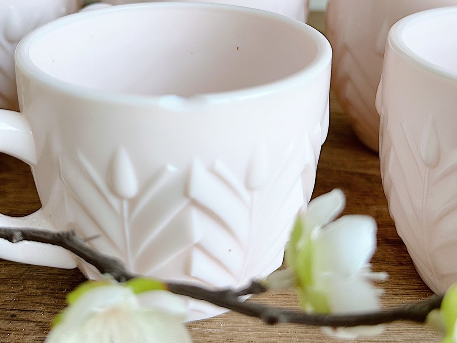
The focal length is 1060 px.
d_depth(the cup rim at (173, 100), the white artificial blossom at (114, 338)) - 1.7 inches.
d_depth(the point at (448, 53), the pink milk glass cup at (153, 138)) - 2.9 inches.
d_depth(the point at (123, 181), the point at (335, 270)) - 2.0 inches.
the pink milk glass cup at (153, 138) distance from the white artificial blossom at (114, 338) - 2.3 inches.
